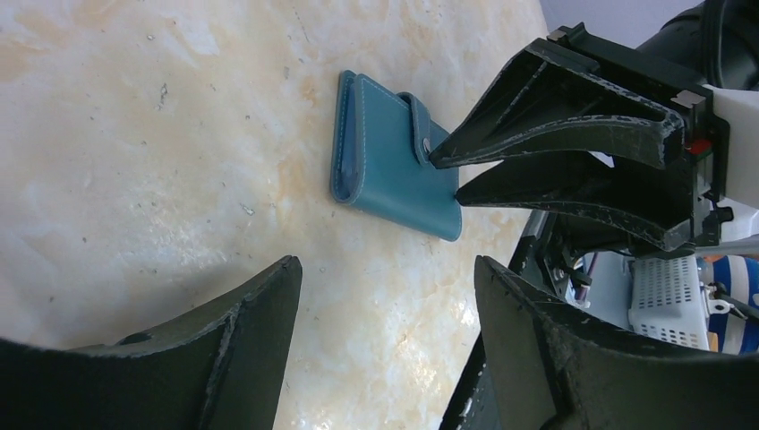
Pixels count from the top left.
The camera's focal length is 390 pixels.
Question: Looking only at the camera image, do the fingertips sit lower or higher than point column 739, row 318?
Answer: Higher.

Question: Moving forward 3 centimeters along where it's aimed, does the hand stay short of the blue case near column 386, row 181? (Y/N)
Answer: Y.

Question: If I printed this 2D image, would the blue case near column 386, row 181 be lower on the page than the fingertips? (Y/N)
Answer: N.

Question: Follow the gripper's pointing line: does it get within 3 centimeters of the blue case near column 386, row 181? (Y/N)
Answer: Y.

